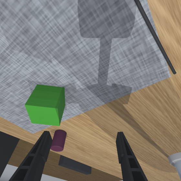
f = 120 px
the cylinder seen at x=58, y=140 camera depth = 31.1 centimetres.
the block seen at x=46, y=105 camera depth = 19.3 centimetres.
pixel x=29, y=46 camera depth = 17.9 centimetres.
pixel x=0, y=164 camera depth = 111.3 centimetres.
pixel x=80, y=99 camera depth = 25.0 centimetres.
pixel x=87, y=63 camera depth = 19.3 centimetres.
